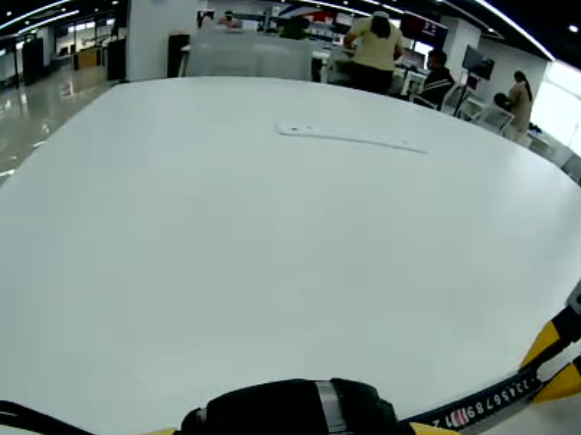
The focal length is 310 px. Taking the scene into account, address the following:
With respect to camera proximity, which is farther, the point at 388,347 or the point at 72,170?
the point at 72,170

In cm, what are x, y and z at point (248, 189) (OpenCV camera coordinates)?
(-4.6, -3.2, 33.6)

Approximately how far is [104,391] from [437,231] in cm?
35.5

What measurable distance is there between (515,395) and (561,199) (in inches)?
34.16

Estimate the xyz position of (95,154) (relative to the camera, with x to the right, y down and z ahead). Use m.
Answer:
(-0.288, -0.109, 0.387)

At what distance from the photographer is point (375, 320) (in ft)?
0.685

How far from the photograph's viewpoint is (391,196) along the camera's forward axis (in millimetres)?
377

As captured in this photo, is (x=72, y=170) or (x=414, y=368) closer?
(x=414, y=368)

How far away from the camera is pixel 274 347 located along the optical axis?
180mm

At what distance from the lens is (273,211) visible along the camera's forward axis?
0.306 metres

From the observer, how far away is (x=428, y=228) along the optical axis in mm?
330

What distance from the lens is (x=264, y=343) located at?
0.182 metres

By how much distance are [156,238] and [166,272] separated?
45mm

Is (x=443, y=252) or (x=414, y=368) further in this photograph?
(x=443, y=252)

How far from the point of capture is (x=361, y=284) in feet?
0.780

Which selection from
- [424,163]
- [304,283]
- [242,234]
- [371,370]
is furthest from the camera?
[424,163]

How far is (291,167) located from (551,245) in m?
0.453

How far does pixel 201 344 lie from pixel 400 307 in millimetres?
153

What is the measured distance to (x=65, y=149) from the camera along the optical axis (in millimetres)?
406

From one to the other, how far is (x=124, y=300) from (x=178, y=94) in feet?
2.138

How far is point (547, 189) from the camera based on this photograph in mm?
693

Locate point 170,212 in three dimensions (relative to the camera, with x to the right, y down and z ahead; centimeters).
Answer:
(-11.7, -0.9, 28.5)

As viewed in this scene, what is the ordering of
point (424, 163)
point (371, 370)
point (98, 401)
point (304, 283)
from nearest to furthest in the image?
point (98, 401) < point (371, 370) < point (304, 283) < point (424, 163)
